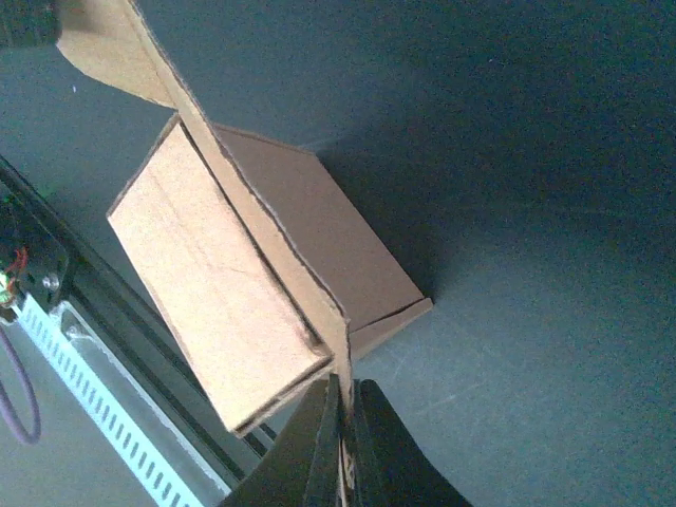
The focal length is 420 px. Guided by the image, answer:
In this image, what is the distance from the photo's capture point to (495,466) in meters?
0.208

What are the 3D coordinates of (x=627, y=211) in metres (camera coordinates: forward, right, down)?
(0.176, 0.127, -0.019)

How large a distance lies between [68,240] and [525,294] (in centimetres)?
37.8

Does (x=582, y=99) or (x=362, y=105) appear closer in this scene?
(x=582, y=99)

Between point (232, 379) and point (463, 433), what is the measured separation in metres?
0.132

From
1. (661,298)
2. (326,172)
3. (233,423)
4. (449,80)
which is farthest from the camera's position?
(326,172)

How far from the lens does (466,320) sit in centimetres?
21.1

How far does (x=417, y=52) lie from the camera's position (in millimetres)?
217

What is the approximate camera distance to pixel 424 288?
0.725 ft

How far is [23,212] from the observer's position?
389 millimetres

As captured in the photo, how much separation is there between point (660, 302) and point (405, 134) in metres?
0.140

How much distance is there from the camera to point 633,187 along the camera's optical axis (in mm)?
175

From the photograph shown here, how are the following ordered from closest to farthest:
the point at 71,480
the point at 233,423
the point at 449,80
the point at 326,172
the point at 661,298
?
the point at 233,423, the point at 661,298, the point at 449,80, the point at 326,172, the point at 71,480

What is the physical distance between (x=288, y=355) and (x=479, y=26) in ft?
0.595

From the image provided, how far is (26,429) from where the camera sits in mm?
415

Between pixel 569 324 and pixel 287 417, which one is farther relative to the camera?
pixel 287 417

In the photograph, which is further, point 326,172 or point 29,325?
point 29,325

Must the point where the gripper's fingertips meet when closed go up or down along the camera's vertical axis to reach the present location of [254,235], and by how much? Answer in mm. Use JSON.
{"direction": "up", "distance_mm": 40}

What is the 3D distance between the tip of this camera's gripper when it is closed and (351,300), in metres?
0.068

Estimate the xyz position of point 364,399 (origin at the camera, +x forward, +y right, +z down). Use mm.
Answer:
(80, 6, 28)

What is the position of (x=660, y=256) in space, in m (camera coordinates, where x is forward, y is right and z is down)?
(0.172, 0.137, 0.001)

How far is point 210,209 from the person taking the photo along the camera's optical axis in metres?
0.153

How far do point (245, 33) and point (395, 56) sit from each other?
0.110 meters

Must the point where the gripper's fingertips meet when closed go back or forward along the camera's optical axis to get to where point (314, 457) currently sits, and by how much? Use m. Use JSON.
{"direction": "back", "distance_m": 0.034}

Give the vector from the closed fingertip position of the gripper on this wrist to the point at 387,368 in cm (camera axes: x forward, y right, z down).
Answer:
(13.8, 2.7, 3.1)

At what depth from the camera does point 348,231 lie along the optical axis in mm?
208

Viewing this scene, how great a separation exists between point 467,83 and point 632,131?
7.6 cm
